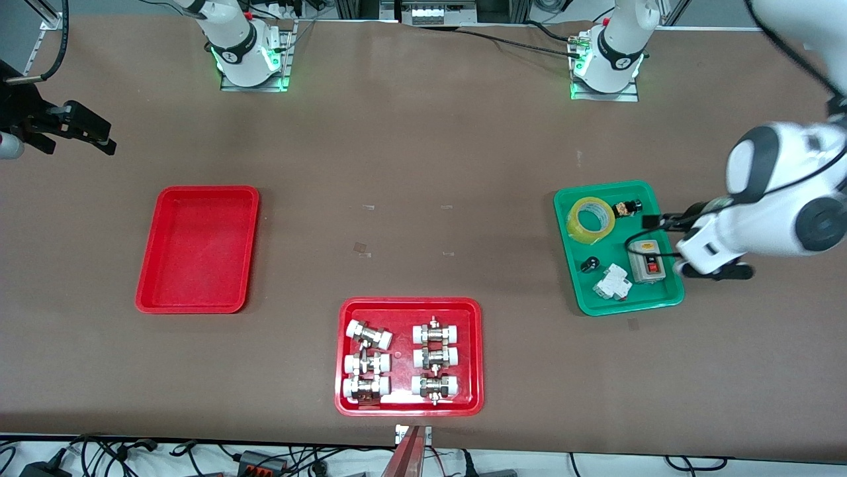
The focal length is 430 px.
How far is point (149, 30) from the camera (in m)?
1.33
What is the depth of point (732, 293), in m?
1.07
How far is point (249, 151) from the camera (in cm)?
120.1
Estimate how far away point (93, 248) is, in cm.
111.3
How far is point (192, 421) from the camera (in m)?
0.98
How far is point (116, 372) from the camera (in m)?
1.01
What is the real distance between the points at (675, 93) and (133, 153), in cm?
155.7
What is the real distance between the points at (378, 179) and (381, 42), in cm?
45.0
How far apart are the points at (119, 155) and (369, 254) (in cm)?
76.4
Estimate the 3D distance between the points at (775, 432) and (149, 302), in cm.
149.1
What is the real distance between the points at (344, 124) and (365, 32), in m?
0.33
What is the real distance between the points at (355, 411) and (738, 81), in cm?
141.1
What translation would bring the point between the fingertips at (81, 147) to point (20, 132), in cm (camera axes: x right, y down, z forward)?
-1.5, -0.3, -8.2
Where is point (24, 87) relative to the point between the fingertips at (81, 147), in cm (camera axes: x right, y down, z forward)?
3.6, -4.4, -13.1
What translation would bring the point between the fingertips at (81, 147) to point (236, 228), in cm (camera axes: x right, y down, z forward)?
2.9, 11.0, 47.4
